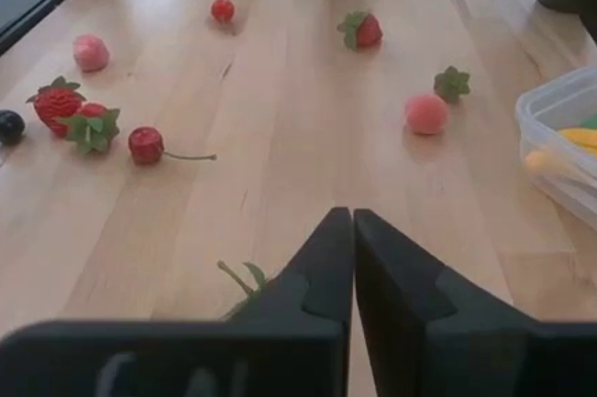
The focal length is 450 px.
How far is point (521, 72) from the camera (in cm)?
41.0
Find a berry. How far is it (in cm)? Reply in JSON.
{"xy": [144, 141], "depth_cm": 30.9}
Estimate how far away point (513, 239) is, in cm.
26.4
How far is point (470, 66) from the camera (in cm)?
41.7
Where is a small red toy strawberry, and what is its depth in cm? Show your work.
Location: (58, 99)
Edges: (43, 121), (79, 85)
Apparent size = √((79 - 43)² + (121 - 85)²) = 51 px
Actual size ≈ 3.8 cm
Depth = focal length · actual size / apparent size = 450 · 3.8 / 51 = 33.5 cm
